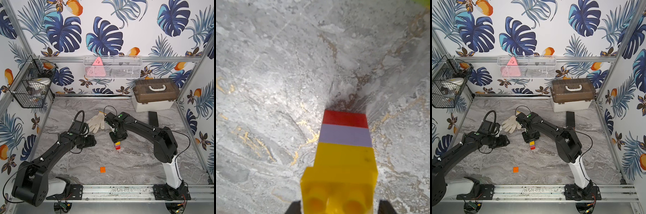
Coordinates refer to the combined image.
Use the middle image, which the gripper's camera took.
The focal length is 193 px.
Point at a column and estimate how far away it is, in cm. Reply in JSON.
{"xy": [344, 149], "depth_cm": 10.4}
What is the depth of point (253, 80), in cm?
13.6
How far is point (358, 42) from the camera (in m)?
0.13
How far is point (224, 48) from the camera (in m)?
0.13
